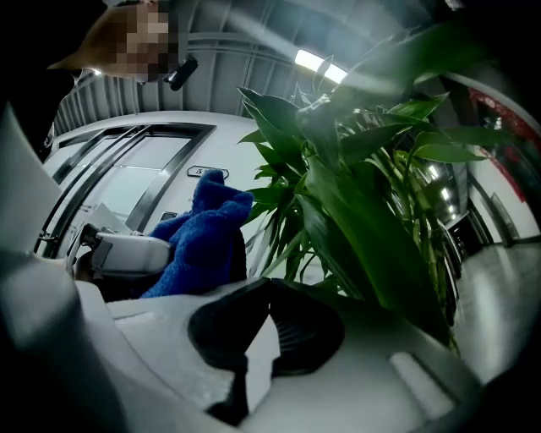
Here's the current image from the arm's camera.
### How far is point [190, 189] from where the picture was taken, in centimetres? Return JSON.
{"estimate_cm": 62.5}

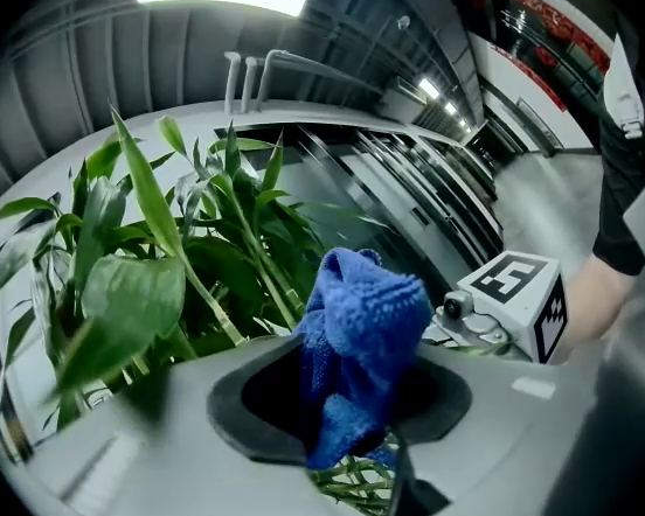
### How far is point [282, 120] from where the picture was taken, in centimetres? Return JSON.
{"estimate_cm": 131.9}

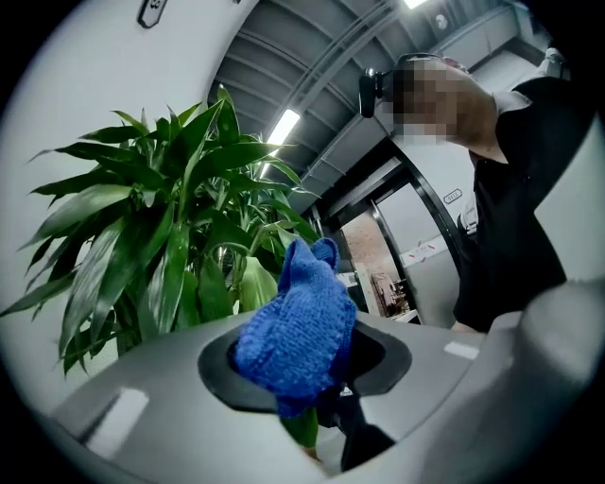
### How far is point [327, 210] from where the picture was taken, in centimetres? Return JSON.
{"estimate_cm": 305.2}

